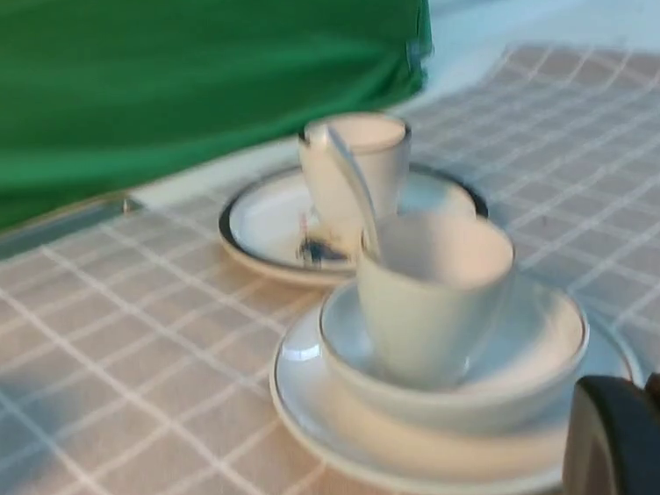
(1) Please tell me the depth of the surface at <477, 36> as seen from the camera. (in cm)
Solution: 110.3 centimetres
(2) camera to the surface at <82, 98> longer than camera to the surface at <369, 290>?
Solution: Yes
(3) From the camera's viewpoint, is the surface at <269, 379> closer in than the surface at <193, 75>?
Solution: Yes
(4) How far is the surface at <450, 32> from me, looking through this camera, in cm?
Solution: 113.3 centimetres
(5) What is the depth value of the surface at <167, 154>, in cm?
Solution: 70.2 centimetres
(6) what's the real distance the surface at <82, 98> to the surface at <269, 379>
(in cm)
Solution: 32.8 centimetres
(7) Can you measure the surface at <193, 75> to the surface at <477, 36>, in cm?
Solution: 53.5 centimetres
